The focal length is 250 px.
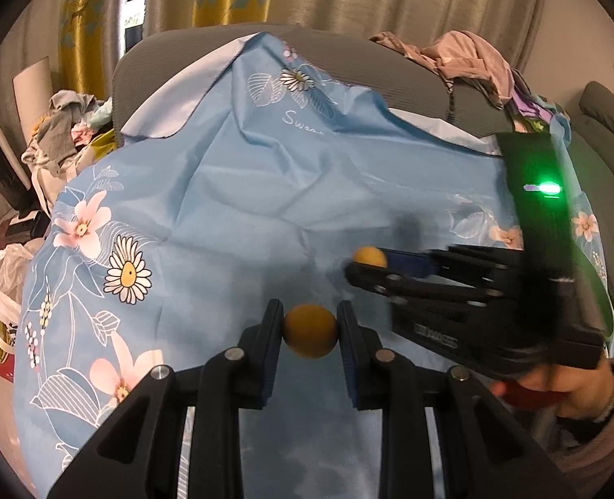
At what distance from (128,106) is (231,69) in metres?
0.22

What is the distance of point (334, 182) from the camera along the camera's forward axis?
0.28 m

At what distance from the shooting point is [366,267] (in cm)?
17.0

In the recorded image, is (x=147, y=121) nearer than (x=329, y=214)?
No

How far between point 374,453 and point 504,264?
0.16m

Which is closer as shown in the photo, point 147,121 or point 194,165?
point 194,165

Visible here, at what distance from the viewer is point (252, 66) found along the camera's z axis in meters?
0.34

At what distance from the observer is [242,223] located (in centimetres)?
22.0

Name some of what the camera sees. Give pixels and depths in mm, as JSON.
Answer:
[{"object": "blue floral cloth", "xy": [239, 191], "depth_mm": 281}]

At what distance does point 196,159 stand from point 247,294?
0.715 ft

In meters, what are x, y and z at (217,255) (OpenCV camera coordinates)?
(-0.076, 0.005, 0.201)

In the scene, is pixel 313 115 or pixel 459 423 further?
pixel 313 115

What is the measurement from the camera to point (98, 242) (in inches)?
7.72

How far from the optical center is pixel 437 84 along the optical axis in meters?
0.44

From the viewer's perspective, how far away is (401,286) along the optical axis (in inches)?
5.30

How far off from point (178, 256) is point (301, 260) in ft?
0.35

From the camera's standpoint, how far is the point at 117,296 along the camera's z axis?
0.17 meters

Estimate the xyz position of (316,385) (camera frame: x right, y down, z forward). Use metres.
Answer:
(0.006, 0.097, 0.158)
